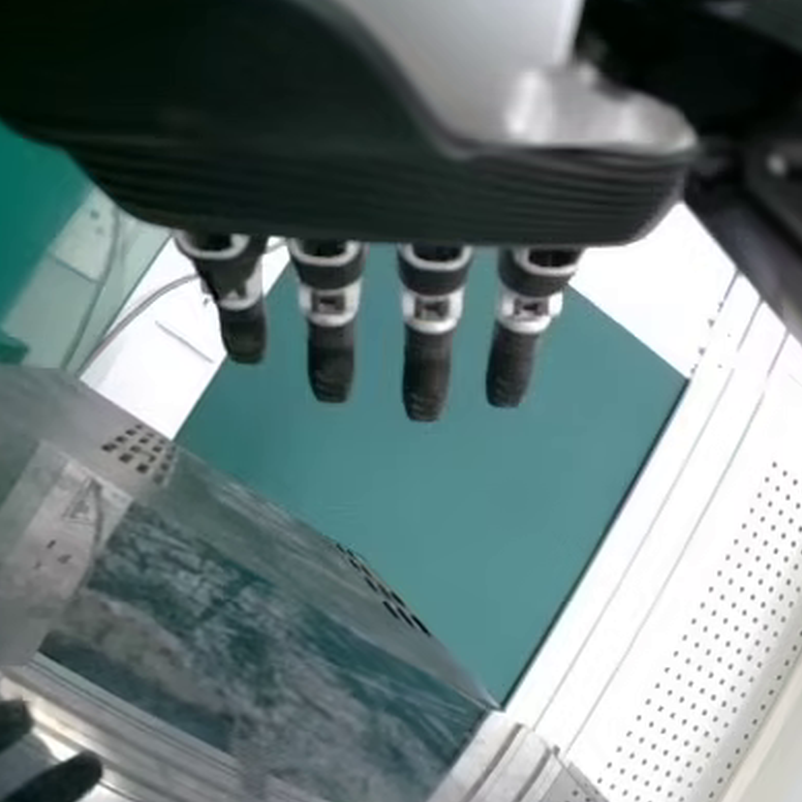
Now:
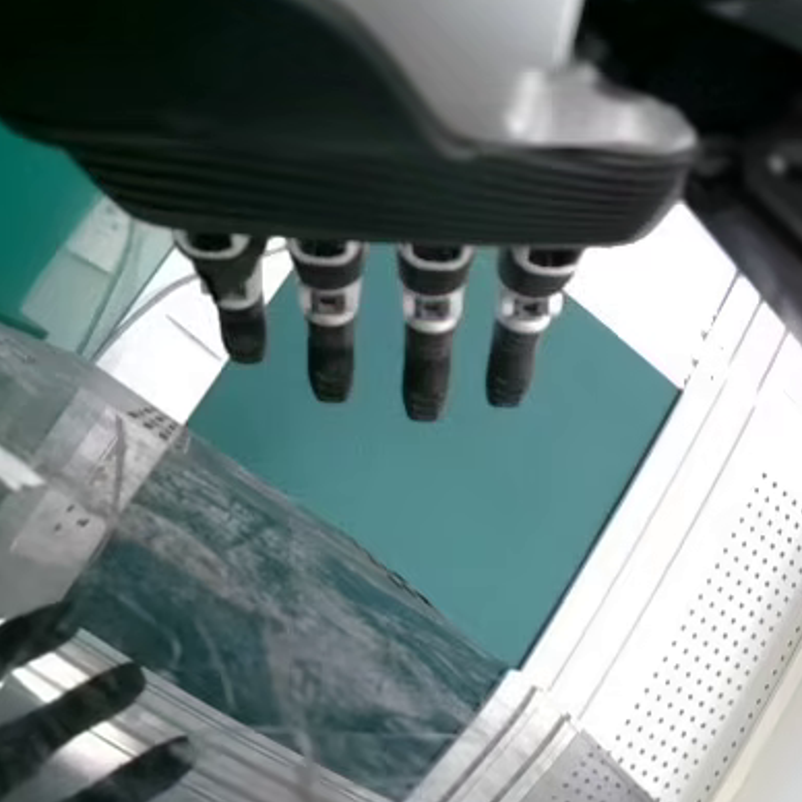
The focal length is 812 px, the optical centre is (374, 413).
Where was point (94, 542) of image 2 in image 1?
[32, 650]
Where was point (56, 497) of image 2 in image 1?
out of view
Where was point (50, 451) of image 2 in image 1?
out of view
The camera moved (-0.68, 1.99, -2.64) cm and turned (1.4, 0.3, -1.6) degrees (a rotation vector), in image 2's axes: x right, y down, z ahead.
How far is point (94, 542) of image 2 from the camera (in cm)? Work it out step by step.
In image 1: (32, 650)
Lens distortion: too large to triangulate
Depth ≈ 16.6 cm
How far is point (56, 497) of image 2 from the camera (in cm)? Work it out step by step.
In image 1: out of view, so can't triangulate
Depth ≈ 17.5 cm
